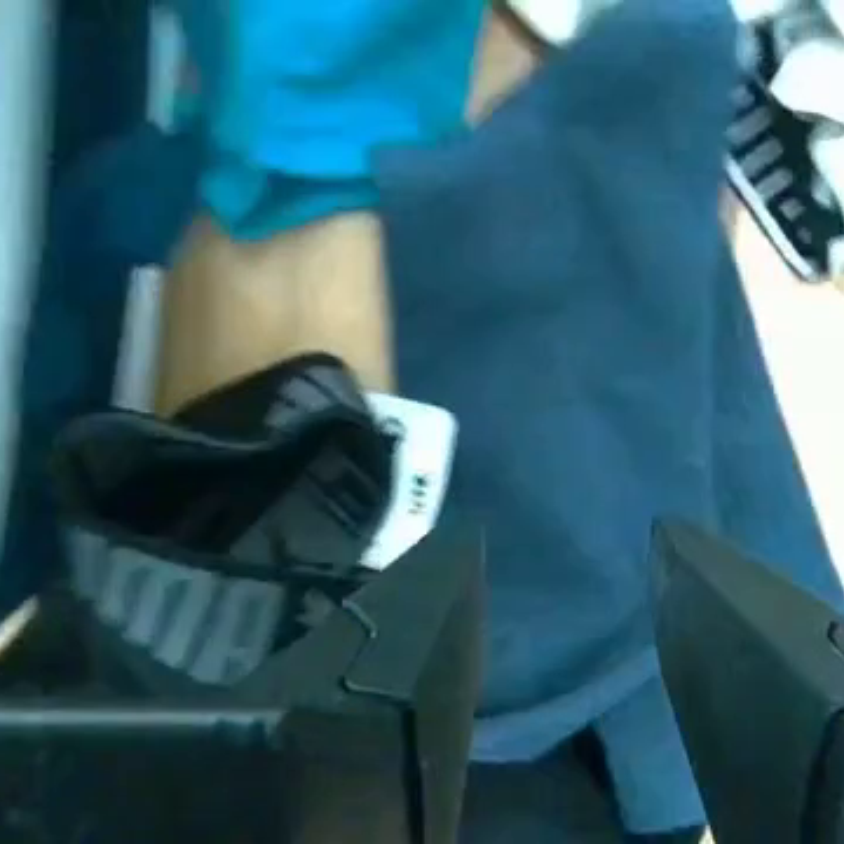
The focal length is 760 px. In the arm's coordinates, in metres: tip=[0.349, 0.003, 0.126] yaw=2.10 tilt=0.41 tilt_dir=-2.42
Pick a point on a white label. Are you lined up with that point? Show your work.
White label: at (423, 423)
Going straight down, the gripper lands at: (565, 517)
Gap right in the image ≈ -0.041 m
Gap up in the image ≈ 0.026 m
Image right, in the arm's axes = (cos(yaw), sin(yaw)) = (cos(2.10), sin(2.10)) = (-0.505, 0.863)
Image up, in the arm's axes = (-sin(yaw), cos(yaw)) = (-0.863, -0.505)
Move = gap right × image right + gap up × image up = -0.041 × (-0.505, 0.863) + 0.026 × (-0.863, -0.505) = (-0.002, -0.049) m
Target = tip + move = (0.349, 0.003) + (-0.002, -0.049) = (0.347, -0.046) m
Length of the move = √((-0.002)² + (-0.049)²) = 0.049 m
Lined up (within 0.02 m)? 0.049 ≥ 0.02, so no
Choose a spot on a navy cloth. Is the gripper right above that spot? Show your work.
Navy cloth: at (573, 324)
Going straight down, the gripper lands at: (565, 517)
Gap right in the image ≈ 0.003 m
Gap up in the image ≈ 0.053 m
Image right, in the arm's axes = (cos(yaw), sin(yaw)) = (cos(2.10), sin(2.10)) = (-0.505, 0.863)
Image up, in the arm's axes = (-sin(yaw), cos(yaw)) = (-0.863, -0.505)
Move = gap right × image right + gap up × image up = 0.003 × (-0.505, 0.863) + 0.053 × (-0.863, -0.505) = (-0.047, -0.024) m
Target = tip + move = (0.349, 0.003) + (-0.047, -0.024) = (0.302, -0.021) m
Length of the move = √((-0.047)² + (-0.024)²) = 0.053 m
Lined up (within 0.02 m)? 0.053 ≥ 0.02, so no
